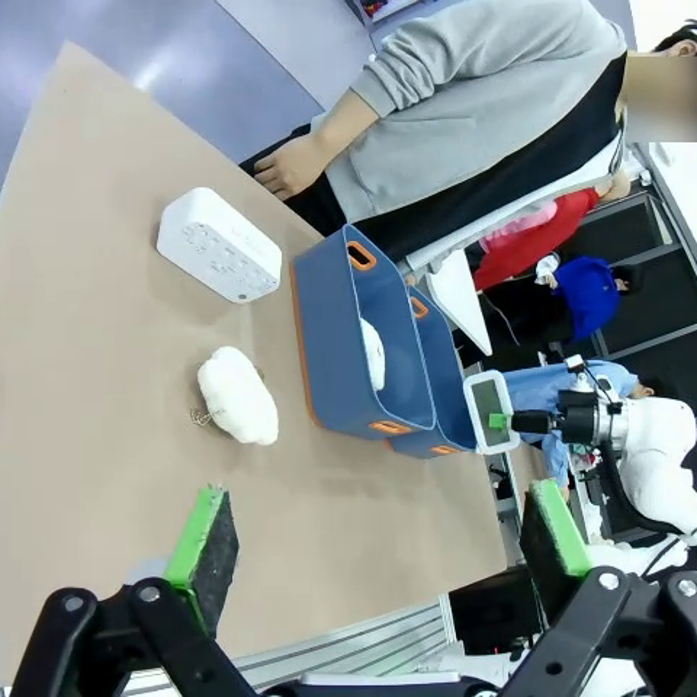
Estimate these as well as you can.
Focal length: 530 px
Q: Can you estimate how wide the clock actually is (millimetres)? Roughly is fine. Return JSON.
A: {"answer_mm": 79}
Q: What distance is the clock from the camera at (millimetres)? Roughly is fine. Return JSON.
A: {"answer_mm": 481}
